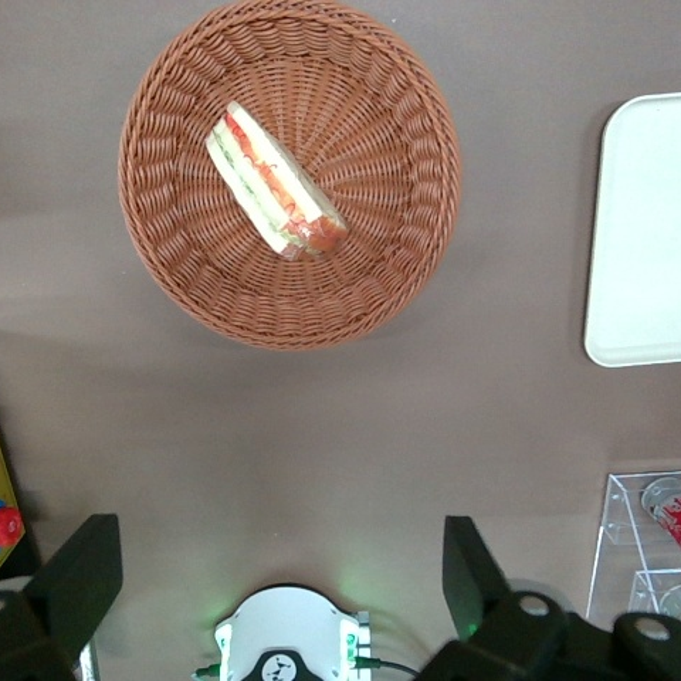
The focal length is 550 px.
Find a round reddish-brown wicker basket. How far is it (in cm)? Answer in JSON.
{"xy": [395, 270], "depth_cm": 51.9}
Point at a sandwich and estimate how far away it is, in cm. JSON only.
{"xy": [274, 182], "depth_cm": 42.4}
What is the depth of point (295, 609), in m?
0.663
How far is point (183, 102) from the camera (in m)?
0.474
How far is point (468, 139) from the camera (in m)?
0.509
